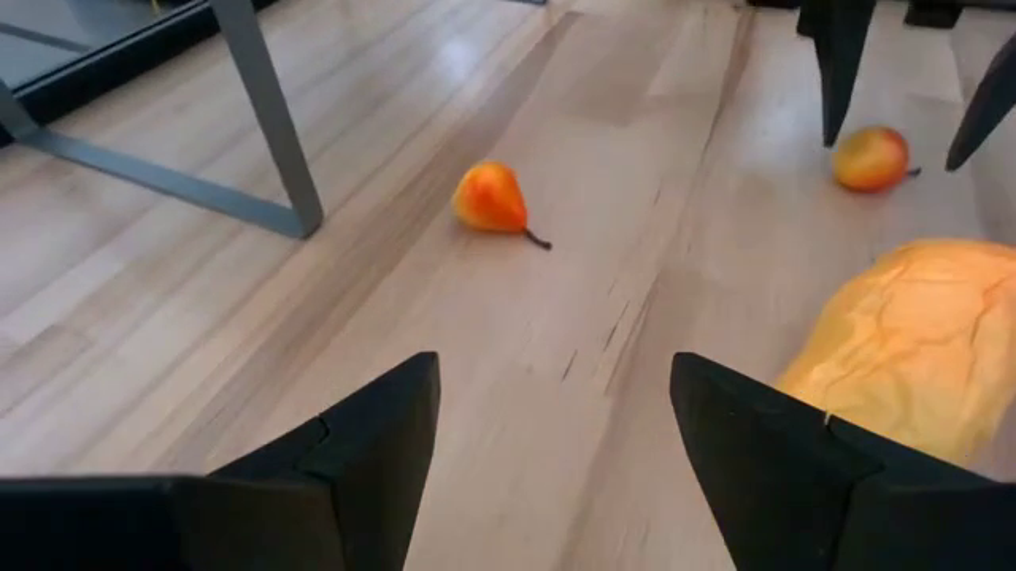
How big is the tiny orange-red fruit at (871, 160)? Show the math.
Actual size ≈ 3.3 cm
Edges: (857, 132), (886, 190)
Apparent size = √((886 - 857)² + (190 - 132)²) = 65 px
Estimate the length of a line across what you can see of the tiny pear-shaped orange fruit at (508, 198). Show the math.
Actual size ≈ 2.6 cm
Edges: (499, 230), (515, 175)
Apparent size = √((515 - 499)² + (230 - 175)²) = 57 px
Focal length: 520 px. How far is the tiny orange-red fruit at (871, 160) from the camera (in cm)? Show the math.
Distance = focal length · actual size / apparent size = 520 · 3.3 / 65 = 26.4 cm
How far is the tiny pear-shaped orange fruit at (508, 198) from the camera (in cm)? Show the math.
Distance = focal length · actual size / apparent size = 520 · 2.6 / 57 = 23.7 cm
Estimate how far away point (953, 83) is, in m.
0.333
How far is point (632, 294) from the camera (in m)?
0.223
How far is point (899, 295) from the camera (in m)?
0.157
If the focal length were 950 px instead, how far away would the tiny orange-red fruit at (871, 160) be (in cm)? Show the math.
Distance = focal length · actual size / apparent size = 950 · 3.3 / 65 = 48.2 cm
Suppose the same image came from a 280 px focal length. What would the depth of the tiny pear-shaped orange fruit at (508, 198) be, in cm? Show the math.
Distance = focal length · actual size / apparent size = 280 · 2.6 / 57 = 12.8 cm
